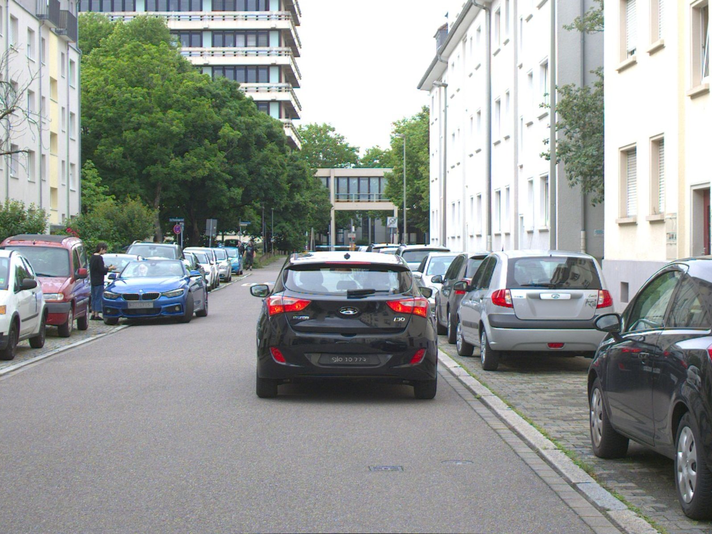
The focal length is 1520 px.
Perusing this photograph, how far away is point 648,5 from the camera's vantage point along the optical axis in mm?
29500

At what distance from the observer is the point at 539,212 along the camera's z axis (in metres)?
44.9

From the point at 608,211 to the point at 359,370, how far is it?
25894 millimetres

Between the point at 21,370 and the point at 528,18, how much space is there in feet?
102

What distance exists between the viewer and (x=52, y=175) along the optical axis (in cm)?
7203

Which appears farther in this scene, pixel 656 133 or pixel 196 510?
pixel 656 133

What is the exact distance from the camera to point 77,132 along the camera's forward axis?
3123 inches

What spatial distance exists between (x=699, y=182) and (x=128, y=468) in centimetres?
1730

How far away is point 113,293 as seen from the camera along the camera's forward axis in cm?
3302

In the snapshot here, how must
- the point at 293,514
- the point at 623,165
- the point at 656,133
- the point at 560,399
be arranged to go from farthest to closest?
the point at 623,165, the point at 656,133, the point at 560,399, the point at 293,514

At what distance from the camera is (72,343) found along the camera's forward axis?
25.9 meters

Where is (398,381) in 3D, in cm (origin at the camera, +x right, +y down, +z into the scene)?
(40, 105, 1415)

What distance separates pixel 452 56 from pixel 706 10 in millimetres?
44566

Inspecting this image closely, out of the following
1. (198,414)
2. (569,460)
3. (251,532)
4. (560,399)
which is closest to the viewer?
(251,532)

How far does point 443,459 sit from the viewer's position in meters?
11.1

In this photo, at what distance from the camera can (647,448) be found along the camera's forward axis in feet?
32.3

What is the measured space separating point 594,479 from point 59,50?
6691cm

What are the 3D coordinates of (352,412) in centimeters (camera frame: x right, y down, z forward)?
(-3, 134, 1415)

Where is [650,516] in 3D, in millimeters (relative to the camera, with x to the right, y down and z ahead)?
(1660, 1398, 8601)

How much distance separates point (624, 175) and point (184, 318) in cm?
964

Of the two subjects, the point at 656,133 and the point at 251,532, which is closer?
the point at 251,532

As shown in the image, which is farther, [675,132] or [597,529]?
[675,132]

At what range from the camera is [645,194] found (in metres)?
30.6
